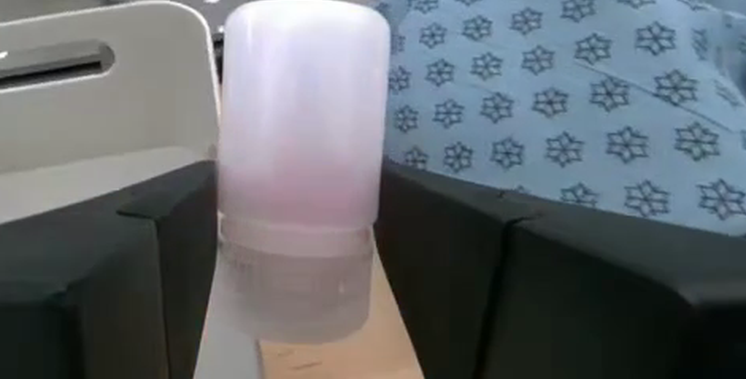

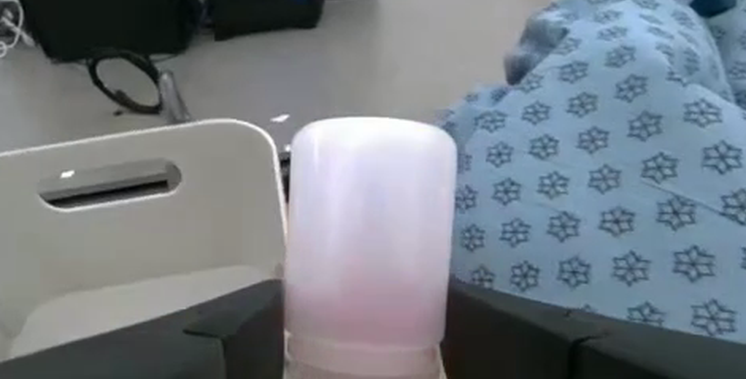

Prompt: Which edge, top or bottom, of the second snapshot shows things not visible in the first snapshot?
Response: top

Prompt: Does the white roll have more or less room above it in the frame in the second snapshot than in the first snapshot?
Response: more

